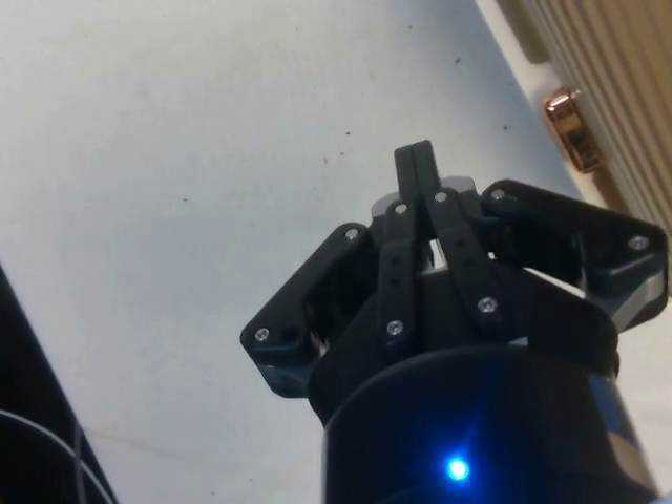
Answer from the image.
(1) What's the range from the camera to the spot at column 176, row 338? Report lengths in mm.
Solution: 601 mm.
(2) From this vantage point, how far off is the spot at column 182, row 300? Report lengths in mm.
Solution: 571 mm.
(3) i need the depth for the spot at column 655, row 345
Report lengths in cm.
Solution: 55.6 cm.
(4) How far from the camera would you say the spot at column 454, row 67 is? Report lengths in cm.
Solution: 41.9 cm.
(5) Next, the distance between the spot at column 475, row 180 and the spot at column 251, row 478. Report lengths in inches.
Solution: 17.7 in.
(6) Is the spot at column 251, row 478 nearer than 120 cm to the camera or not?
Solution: Yes.
